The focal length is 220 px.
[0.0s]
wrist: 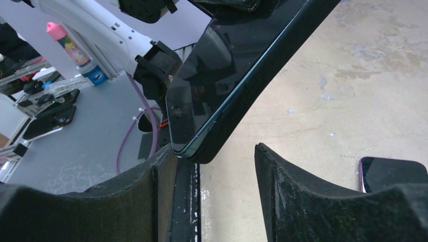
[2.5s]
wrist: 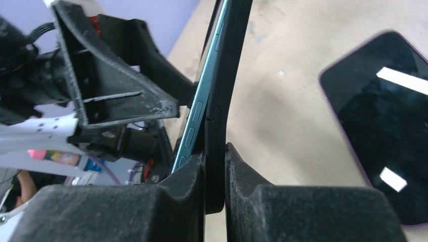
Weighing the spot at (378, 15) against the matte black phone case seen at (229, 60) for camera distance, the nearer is the matte black phone case seen at (229, 60).
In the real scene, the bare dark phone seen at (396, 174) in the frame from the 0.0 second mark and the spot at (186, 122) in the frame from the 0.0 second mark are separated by 29.2 cm, point to point.
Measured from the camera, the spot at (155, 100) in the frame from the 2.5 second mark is 17.3 cm away.
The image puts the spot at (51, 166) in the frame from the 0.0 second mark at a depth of 52.4 cm.
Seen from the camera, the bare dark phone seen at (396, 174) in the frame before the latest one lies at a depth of 27.3 cm.
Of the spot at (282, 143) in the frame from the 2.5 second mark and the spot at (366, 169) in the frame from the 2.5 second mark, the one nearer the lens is the spot at (366, 169) in the frame from the 2.5 second mark.
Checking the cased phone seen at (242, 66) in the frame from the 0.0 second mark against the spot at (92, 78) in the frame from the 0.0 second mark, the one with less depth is the cased phone seen at (242, 66) in the frame from the 0.0 second mark.
